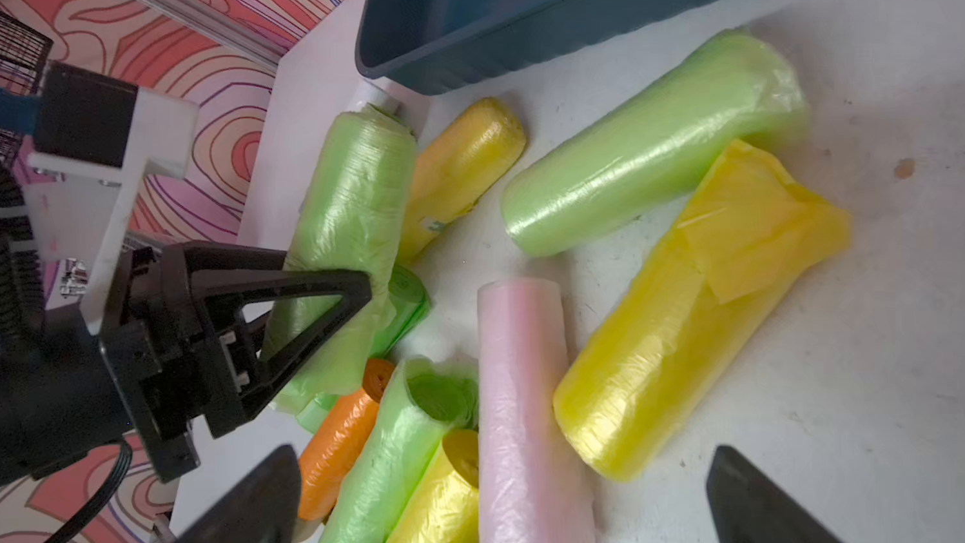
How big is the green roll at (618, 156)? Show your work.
Physical size ≈ 15.1 cm
Endpoints: (503, 216), (791, 67)
Size in the image = √((791 - 503)² + (216 - 67)²) = 324 px
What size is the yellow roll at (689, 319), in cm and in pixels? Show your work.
Physical size ≈ 13.8 cm
Endpoints: (581, 455), (797, 184)
Size in the image = √((797 - 581)² + (455 - 184)²) = 347 px
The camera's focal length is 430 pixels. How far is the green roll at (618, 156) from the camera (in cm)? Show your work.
Depth = focal length · physical size / size in the image = 430 · 15.1 / 324 = 20.0 cm
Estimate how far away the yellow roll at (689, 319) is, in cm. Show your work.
Depth = focal length · physical size / size in the image = 430 · 13.8 / 347 = 17.1 cm
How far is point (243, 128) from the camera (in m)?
0.787
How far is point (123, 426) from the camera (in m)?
0.188
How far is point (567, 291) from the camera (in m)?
0.268
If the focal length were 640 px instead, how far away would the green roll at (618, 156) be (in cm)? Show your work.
Depth = focal length · physical size / size in the image = 640 · 15.1 / 324 = 29.8 cm
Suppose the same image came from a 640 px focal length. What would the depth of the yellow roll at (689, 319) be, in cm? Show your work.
Depth = focal length · physical size / size in the image = 640 · 13.8 / 347 = 25.5 cm
